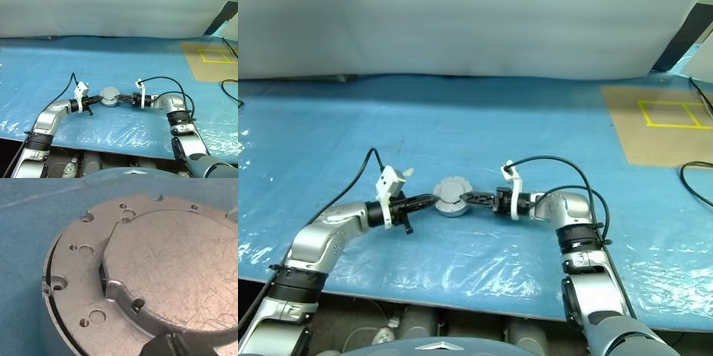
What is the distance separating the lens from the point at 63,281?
0.116 metres

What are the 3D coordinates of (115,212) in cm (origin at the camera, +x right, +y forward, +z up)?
(-0.1, 14.0, 2.1)

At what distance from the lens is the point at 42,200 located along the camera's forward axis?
0.659ft

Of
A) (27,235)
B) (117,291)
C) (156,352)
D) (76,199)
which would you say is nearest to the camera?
(156,352)

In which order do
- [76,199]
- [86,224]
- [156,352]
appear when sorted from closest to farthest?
[156,352] → [86,224] → [76,199]

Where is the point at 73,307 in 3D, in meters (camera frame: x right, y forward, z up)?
(-0.014, 0.108, -0.013)

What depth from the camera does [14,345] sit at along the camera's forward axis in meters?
0.135

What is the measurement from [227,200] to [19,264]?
0.532 ft

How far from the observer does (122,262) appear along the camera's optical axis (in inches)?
4.50

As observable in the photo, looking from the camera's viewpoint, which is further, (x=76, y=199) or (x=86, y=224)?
(x=76, y=199)

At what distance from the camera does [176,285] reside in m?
0.112

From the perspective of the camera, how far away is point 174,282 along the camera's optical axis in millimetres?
112

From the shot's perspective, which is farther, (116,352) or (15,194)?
(15,194)

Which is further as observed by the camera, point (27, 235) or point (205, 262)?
point (27, 235)

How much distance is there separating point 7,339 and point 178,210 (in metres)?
0.085

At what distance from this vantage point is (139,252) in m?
0.119

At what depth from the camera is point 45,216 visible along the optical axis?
19.2 cm

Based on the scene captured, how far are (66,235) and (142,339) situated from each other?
4.9 cm

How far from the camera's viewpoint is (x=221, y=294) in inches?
4.46

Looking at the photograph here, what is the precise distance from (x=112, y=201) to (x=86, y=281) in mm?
43

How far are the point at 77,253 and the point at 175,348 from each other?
0.169 feet

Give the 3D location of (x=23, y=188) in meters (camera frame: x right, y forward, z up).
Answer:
(-0.053, 0.205, 0.044)

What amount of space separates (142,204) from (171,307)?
0.056 m
